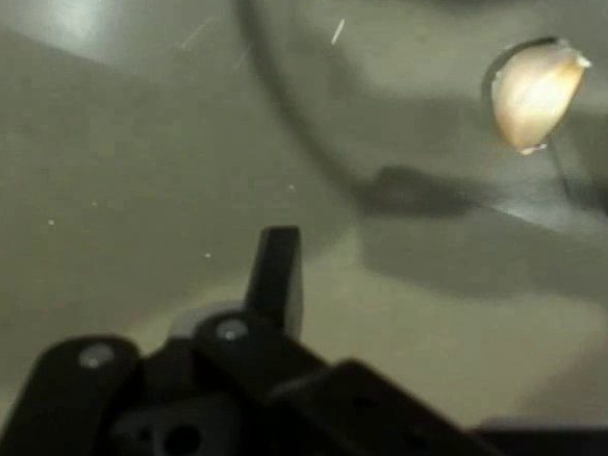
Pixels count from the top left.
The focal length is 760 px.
Q1. Where in the image do you see the pale teardrop-shaped garlic clove, and how far from the camera (in inches)?
A1. 537,95, 7.4 in

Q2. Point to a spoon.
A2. I can't answer that: there isn't a spoon in the photo.

